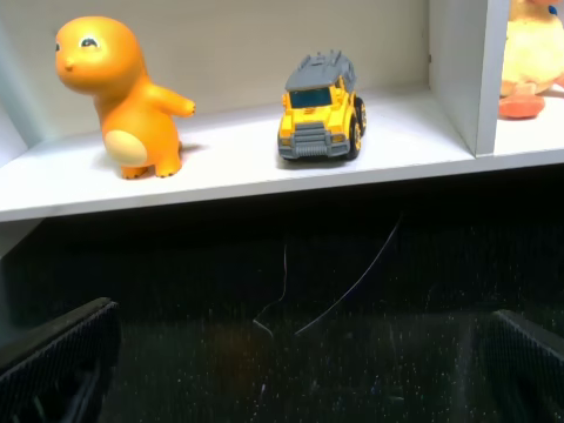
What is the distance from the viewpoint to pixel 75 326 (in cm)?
8.2

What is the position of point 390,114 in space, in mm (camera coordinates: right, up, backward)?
(106, 95, -372)

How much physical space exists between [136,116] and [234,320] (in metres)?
0.187

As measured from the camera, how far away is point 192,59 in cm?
45.4

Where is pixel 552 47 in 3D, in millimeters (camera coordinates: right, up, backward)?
(221, 134, -307)

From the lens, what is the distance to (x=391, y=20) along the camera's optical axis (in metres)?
0.405

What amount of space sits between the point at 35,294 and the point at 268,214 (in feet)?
0.850

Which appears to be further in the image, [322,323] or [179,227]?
[179,227]

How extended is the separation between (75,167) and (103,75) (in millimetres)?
176

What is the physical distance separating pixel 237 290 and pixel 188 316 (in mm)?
47

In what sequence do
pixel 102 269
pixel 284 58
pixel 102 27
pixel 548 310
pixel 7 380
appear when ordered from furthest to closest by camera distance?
1. pixel 284 58
2. pixel 102 269
3. pixel 102 27
4. pixel 548 310
5. pixel 7 380

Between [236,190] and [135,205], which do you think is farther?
[135,205]

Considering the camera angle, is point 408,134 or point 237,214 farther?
point 237,214

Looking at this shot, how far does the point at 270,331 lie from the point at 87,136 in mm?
386

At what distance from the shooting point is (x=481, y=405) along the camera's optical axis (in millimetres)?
217

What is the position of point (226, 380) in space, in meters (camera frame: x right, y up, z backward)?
(-0.039, -0.118, -0.265)

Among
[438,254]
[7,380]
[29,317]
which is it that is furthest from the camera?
[29,317]

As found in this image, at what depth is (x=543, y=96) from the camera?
1.086 feet

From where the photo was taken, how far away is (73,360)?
0.079 metres

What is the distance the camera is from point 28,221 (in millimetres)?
506

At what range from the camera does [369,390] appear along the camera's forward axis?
0.238 meters

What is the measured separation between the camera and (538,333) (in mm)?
81

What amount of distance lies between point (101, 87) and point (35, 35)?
26.2cm
